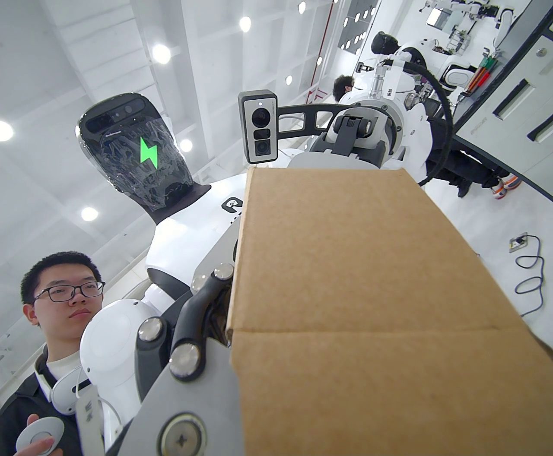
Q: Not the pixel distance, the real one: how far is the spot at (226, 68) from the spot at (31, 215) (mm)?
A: 4527 mm.
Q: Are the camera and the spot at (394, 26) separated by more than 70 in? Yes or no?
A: Yes.
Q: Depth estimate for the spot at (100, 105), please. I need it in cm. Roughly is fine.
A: 35 cm.
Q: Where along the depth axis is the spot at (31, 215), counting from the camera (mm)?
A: 3352 mm.
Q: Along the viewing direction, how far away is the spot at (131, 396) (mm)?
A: 263 mm.
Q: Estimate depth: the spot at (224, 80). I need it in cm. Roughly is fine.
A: 437 cm.
